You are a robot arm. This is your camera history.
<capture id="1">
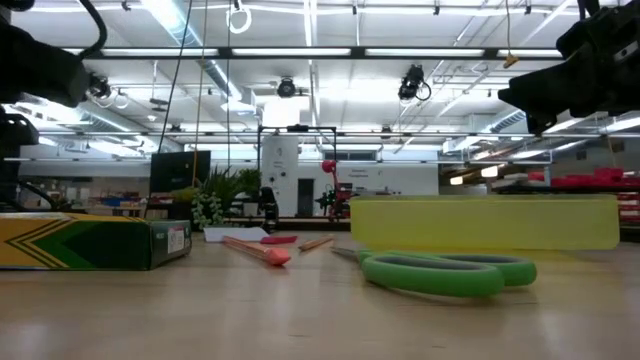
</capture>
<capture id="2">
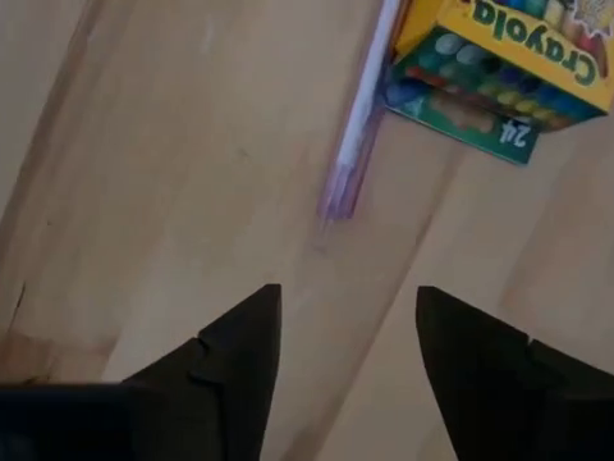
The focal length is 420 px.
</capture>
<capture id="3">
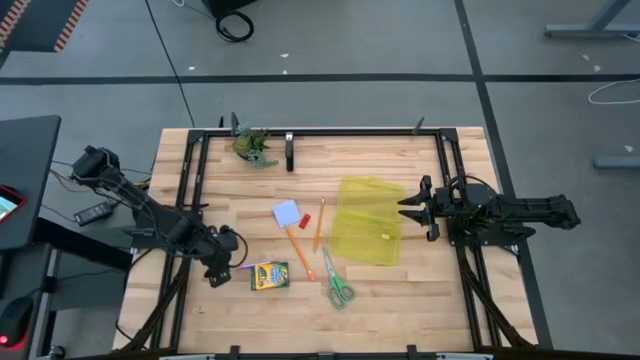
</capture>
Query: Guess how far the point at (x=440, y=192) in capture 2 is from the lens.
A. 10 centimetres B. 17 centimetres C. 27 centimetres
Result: B
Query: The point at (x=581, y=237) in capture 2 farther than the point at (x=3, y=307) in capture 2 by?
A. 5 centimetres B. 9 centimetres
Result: A
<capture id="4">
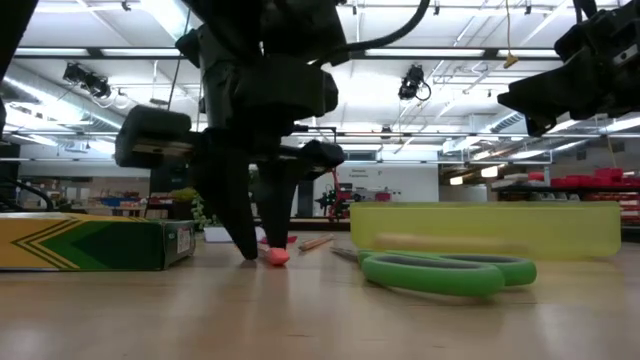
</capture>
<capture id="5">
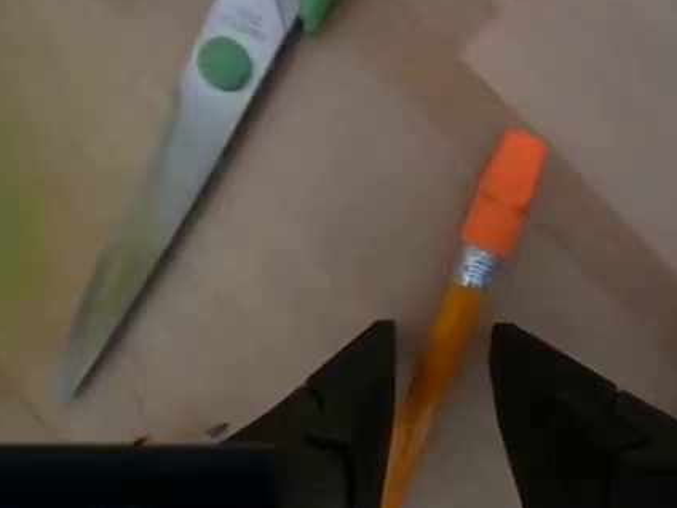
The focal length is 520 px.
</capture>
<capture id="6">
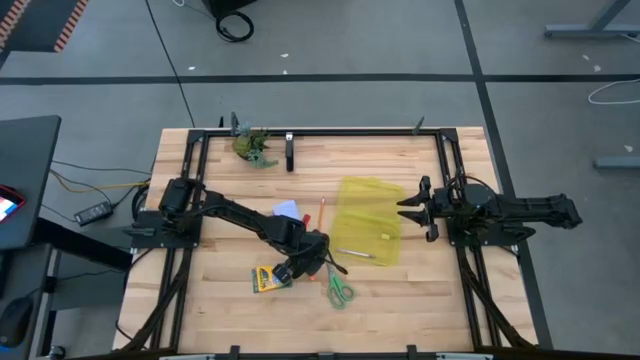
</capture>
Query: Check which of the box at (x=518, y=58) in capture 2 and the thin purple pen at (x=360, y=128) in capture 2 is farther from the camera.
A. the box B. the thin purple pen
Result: B
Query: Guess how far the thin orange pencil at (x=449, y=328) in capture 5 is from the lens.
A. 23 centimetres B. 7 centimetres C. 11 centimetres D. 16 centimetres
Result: C
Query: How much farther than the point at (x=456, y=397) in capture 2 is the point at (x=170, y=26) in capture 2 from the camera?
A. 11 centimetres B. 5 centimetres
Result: B
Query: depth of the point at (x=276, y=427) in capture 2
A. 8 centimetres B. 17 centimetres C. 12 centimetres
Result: B
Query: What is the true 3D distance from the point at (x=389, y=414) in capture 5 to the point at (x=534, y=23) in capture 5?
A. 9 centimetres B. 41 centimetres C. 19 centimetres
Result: A
